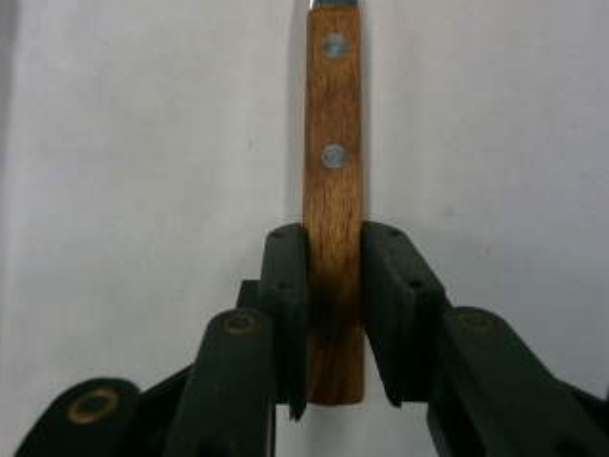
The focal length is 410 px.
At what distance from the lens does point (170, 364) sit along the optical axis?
114 mm

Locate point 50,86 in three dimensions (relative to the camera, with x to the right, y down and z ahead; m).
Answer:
(-0.074, -0.041, 0.119)

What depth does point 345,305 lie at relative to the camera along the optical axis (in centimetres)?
8.6

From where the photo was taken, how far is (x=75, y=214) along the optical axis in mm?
117

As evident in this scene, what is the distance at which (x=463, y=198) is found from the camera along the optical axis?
0.11 metres

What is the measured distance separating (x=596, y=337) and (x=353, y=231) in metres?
0.07

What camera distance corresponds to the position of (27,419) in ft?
0.38

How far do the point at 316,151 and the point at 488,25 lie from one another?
0.205ft

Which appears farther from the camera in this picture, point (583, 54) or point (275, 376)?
point (583, 54)

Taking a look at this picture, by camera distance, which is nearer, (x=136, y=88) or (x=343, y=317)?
(x=343, y=317)

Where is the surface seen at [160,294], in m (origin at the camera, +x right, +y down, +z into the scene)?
(-0.040, 0.018, 0.115)

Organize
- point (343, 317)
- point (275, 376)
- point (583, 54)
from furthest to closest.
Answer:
point (583, 54), point (343, 317), point (275, 376)

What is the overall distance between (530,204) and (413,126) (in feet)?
0.12

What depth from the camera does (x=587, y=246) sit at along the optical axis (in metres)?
0.11

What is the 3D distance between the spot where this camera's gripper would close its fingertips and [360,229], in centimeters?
2.7

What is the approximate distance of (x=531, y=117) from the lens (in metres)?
0.11

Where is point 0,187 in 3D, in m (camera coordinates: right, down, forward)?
(-0.089, -0.012, 0.119)

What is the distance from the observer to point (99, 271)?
11.6 centimetres

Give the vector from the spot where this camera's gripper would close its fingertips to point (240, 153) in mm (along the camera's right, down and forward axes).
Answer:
(-26, -28, 0)

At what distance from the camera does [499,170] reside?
108mm

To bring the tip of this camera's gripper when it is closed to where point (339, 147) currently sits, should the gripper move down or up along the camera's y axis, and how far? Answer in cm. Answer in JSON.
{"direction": "up", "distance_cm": 2.5}

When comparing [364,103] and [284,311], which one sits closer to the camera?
[284,311]

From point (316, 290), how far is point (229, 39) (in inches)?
2.97

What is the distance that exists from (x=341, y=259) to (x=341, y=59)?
0.04 metres

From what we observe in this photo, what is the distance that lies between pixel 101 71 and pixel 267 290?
0.296 feet

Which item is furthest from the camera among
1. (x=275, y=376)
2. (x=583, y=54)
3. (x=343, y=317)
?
(x=583, y=54)

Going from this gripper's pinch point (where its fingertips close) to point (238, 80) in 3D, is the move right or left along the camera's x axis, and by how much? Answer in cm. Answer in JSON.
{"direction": "left", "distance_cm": 2.6}
